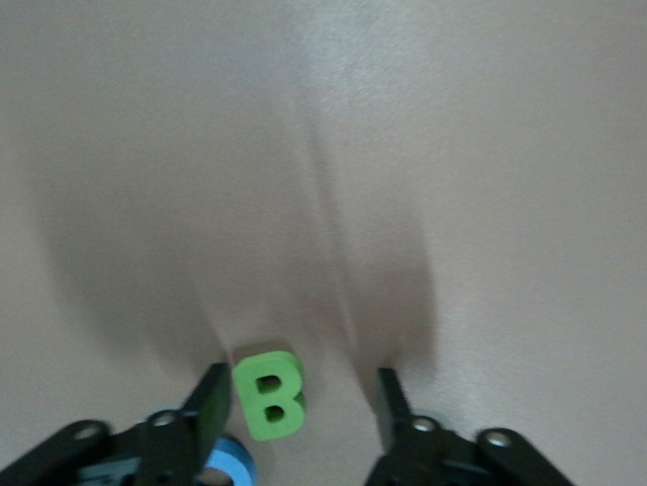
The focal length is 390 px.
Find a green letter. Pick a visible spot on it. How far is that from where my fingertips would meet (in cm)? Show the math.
Where the fingertips would meet: pixel (302, 395), depth ≈ 16.4 cm
Green letter: pixel (268, 379), depth ≈ 15.2 cm
Ahead = object depth - fingertip depth = 15.2 - 16.4 = -1.2 cm
Right of the fingertips ≈ -1.2 cm
Down from the fingertips ≈ -1.1 cm
Straight-line distance = √(ahead² + right² + down²) = √((-1.2)² + (-1.2)² + (-1.1)²) = 2.0 cm
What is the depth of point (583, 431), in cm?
15.0
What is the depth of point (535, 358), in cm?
14.8
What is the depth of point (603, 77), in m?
0.135
